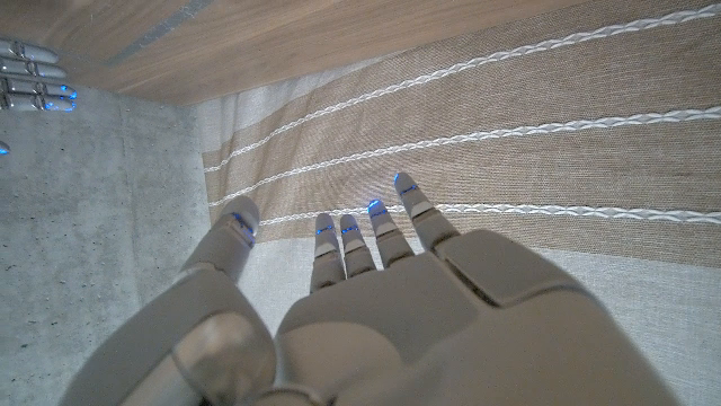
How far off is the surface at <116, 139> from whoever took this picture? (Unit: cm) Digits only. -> 67.7
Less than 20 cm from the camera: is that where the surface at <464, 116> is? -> No
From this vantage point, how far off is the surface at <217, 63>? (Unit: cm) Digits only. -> 48.3
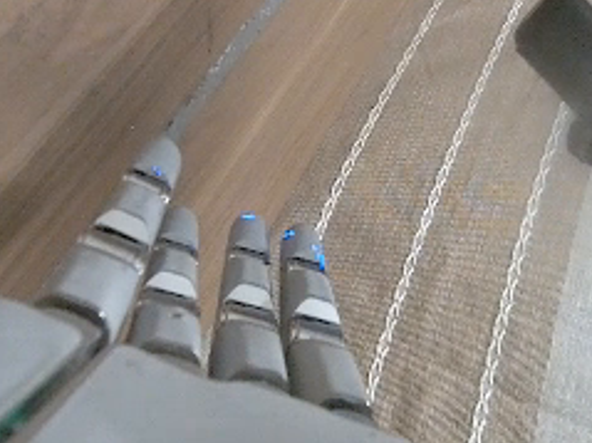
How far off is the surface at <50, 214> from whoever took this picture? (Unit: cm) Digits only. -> 26.6
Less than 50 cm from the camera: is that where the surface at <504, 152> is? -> No
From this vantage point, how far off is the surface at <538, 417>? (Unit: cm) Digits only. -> 50.7
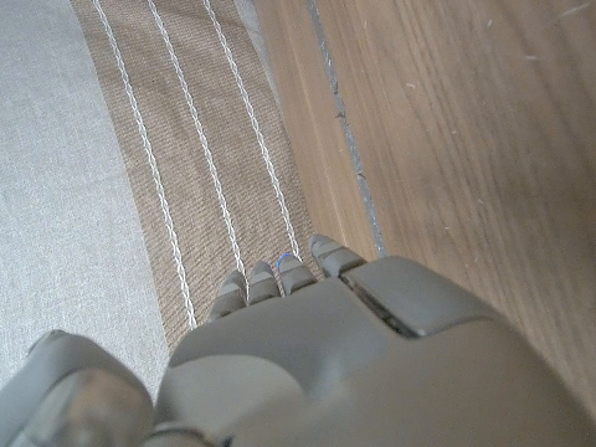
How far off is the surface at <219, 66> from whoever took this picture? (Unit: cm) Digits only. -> 53.6
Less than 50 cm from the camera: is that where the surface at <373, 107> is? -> Yes
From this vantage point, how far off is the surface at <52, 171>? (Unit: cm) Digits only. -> 47.1
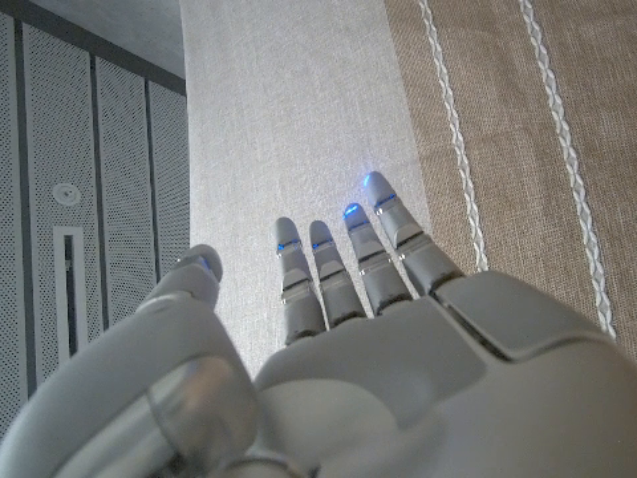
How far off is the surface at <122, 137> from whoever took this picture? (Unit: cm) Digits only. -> 126.9
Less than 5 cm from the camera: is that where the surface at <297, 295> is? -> No
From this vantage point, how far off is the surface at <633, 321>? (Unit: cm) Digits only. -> 25.9
